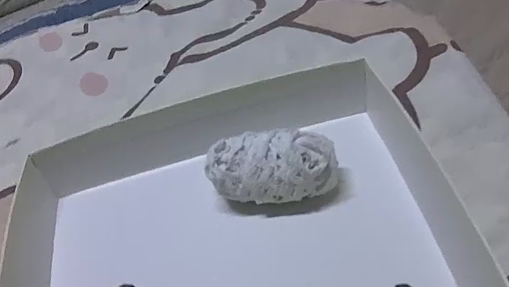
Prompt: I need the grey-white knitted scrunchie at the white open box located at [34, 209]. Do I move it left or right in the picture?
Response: left

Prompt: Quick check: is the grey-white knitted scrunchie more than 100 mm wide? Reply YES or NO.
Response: NO

